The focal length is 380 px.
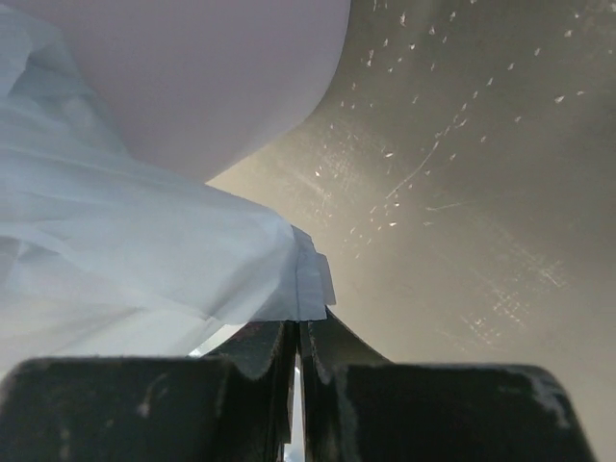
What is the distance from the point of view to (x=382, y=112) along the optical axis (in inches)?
7.01

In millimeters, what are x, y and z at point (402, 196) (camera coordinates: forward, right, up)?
(196, 49, 19)

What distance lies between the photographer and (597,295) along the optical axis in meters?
0.151

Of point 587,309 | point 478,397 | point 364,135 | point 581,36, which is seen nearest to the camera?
point 478,397

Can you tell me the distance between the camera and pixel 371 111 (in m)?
0.183

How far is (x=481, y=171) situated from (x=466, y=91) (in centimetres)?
3.4

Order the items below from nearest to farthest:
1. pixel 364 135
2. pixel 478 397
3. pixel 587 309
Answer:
pixel 478 397
pixel 587 309
pixel 364 135

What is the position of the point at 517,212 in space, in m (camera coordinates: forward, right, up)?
(0.157, 0.088, 0.009)

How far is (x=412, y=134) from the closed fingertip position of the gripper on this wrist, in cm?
8.7

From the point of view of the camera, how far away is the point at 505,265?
173 mm

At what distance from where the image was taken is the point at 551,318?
0.171m

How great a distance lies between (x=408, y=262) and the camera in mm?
218

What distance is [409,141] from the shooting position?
0.176m

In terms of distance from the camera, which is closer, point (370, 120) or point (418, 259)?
point (370, 120)

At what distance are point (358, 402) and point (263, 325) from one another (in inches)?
2.59

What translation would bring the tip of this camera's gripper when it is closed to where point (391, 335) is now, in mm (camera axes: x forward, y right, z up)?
(119, 63, -52)

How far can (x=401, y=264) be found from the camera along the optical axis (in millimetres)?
222

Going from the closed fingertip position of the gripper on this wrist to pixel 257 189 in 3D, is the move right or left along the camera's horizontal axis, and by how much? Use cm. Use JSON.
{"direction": "left", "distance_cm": 3.5}

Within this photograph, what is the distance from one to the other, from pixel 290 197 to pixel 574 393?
0.644 ft

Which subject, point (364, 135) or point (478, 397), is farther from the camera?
point (364, 135)

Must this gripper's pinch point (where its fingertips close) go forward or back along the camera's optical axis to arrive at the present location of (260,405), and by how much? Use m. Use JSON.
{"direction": "back", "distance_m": 0.103}

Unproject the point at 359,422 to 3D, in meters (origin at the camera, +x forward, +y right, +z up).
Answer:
(0.031, 0.004, -0.015)

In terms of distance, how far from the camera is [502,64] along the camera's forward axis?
0.133m

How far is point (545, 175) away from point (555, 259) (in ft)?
0.124

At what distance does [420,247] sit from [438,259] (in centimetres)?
1.1

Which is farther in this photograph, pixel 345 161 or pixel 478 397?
pixel 345 161

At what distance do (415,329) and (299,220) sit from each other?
0.357 feet
